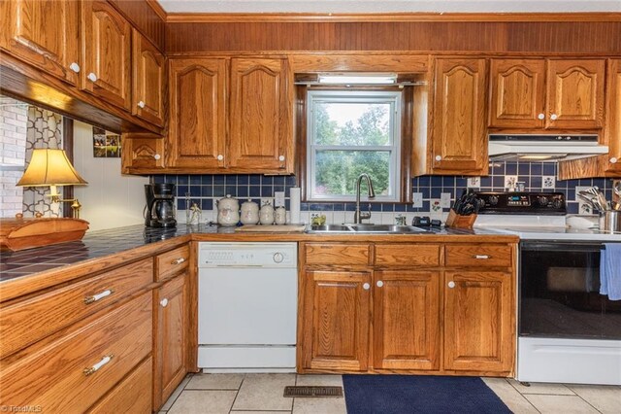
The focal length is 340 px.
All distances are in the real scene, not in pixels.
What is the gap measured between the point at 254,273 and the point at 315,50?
1.55 m

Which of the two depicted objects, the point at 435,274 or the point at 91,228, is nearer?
the point at 435,274

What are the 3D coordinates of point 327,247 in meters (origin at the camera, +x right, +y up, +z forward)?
(0.10, -0.24, 2.08)

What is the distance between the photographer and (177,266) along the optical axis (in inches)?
74.2

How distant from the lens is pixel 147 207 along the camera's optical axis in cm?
237

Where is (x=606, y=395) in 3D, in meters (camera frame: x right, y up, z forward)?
(1.70, -1.07, 1.96)

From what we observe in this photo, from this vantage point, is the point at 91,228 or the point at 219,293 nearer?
the point at 219,293

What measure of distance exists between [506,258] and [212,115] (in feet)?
6.89

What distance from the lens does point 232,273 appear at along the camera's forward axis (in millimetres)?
2084

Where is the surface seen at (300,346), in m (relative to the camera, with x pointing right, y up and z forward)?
(-0.06, -0.85, 2.09)

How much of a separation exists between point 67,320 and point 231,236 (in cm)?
109

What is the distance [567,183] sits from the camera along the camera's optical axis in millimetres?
2672

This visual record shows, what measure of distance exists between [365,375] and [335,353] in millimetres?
251

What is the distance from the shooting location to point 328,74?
236cm

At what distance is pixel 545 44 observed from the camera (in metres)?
2.32

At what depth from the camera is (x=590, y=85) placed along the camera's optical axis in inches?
90.7

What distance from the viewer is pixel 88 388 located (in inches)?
45.3

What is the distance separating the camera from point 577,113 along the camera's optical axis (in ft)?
7.59

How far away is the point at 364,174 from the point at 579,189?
5.59 feet

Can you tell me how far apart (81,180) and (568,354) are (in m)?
3.12

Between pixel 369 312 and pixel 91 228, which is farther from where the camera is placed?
pixel 91 228
